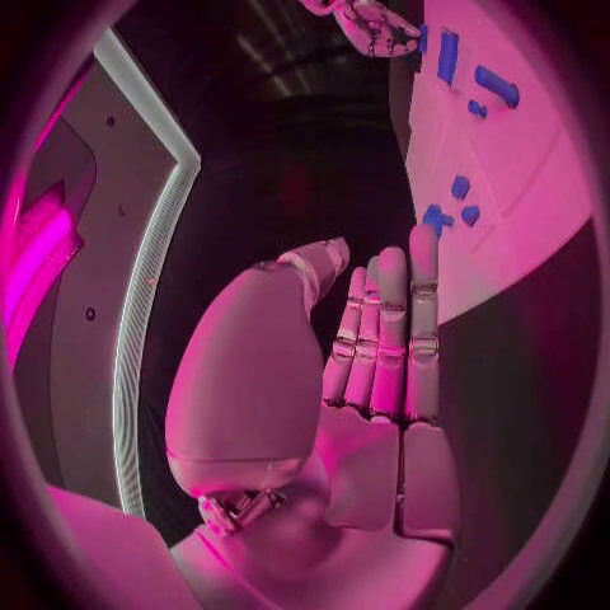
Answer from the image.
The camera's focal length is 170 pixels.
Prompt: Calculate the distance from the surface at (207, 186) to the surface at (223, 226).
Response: About 58.1 centimeters apart.

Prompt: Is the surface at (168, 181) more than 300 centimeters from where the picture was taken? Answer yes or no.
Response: No.

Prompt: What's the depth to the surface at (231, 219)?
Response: Its depth is about 112.4 centimeters.

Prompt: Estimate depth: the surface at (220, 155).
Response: 140.6 centimeters or so.

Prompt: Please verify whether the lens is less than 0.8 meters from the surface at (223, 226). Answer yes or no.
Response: No.

